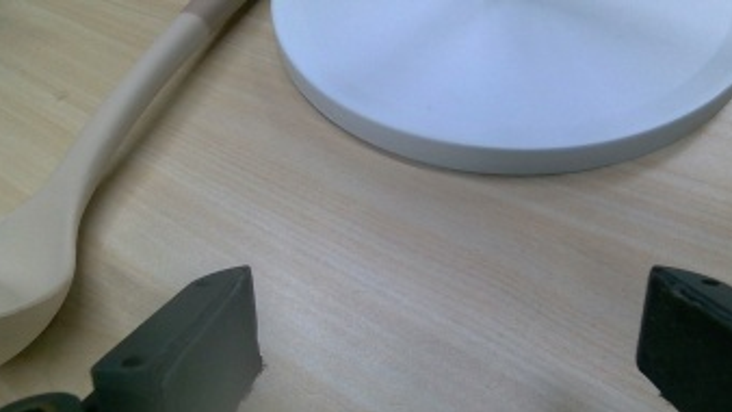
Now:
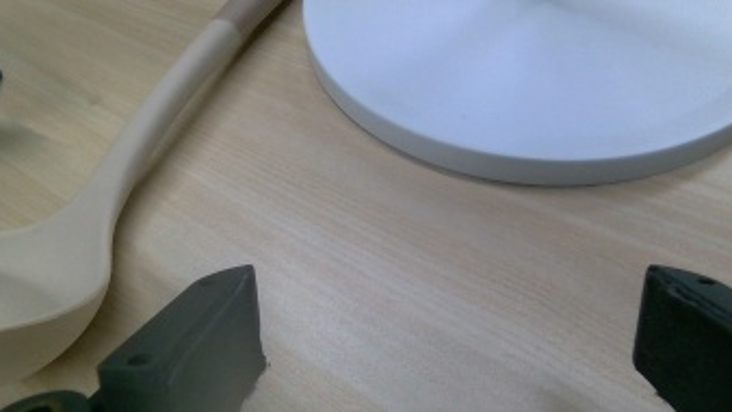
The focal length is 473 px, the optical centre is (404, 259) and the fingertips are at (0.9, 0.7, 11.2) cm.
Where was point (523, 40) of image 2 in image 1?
[491, 35]
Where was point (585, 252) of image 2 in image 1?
[549, 240]
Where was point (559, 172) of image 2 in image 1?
[523, 161]
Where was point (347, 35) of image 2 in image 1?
[316, 29]
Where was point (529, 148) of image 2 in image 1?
[493, 137]
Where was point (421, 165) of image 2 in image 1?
[387, 157]
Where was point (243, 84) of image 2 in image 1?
[211, 79]
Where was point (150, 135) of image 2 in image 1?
[116, 131]
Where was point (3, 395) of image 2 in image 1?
out of view
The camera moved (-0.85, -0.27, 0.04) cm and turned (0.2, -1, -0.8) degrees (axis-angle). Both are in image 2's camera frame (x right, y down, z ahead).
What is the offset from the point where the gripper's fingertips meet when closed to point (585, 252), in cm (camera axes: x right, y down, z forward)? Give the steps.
Same point in image 1: (549, 240)
Lens distortion: small
Corrected for the turn = (549, 240) rotated by (-0.2, 1, 0.8) degrees = (558, 244)
Parallax in x = 558 − 585 = -27 px
Pixels from centre = 558 − 404 = 154 px
Depth = (focal length × move right − pixels from centre × move ahead) / parallax = (473 × (-0.85) − 154 × 0.04) / (-27) = (-402.05 − 6.16) / (-27) = -408.21 / (-27) = 15.1 cm
Right of the camera = (x − centre x) × depth / focal length = (585 − 404) × 15.1 / 473 = 5.8 cm
Down from the camera = (y − centre y) × depth / focal length = (252 − 259) × 15.1 / 473 = -0.2 cm
Offset = (right, down, depth) − fingertips = (5.8, -0.2, 15.1) − (0.9, 0.7, 11.2) = (4.9, -0.9, 3.9) cm
Between the fingers? no
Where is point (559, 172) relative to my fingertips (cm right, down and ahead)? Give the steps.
Same point in image 1: (523, 161)
Lens distortion: small
Corrected for the turn = (523, 161) rotated by (-0.2, 1, 0.8) degrees = (533, 164)
Parallax in x = 533 − 559 = -26 px
Pixels from centre = 533 − 404 = 129 px
Depth = (focal length × move right − pixels from centre × move ahead) / parallax = (473 × (-0.85) − 129 × 0.04) / (-26) = (-402.05 − 5.16) / (-26) = -407.21 / (-26) = 15.7 cm
Right of the camera = (x − centre x) × depth / focal length = (559 − 404) × 15.7 / 473 = 5.1 cm
Down from the camera = (y − centre y) × depth / focal length = (172 − 259) × 15.7 / 473 = -2.9 cm
Offset = (right, down, depth) − fingertips = (5.1, -2.9, 15.7) − (0.9, 0.7, 11.2) = (4.2, -3.6, 4.5) cm
Between the fingers? no
